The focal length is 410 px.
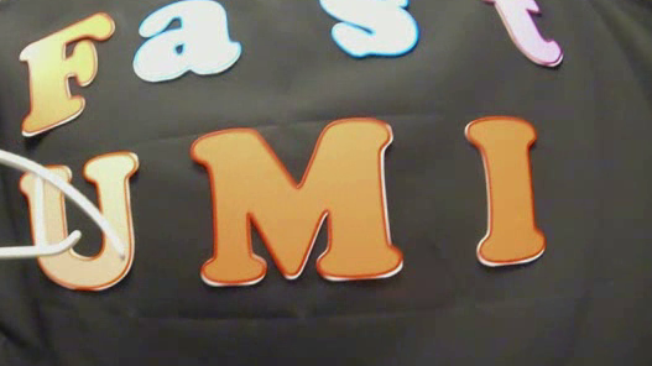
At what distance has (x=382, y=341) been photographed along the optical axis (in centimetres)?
67.2

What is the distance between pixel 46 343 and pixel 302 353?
64.5 centimetres

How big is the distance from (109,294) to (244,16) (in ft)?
2.425

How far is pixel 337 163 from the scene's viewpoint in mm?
707

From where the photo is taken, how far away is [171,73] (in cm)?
76.4

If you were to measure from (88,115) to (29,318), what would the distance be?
23.94 inches

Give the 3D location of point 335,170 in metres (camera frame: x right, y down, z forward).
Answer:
(0.018, -0.026, 0.705)

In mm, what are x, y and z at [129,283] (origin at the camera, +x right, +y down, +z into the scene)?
(-389, 231, 705)

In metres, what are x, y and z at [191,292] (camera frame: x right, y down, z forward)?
(-0.248, 0.236, 0.693)

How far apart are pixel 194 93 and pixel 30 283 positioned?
66.7 centimetres

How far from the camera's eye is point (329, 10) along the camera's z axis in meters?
0.771

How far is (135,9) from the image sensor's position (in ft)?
2.619

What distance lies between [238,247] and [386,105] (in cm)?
40.2

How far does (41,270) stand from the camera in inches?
29.28

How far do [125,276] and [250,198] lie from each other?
0.320 metres

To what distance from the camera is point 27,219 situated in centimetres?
74.3

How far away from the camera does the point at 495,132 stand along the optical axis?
0.706 metres

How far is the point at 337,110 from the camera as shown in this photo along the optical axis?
28.61 inches

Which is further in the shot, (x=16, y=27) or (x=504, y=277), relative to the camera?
(x=16, y=27)
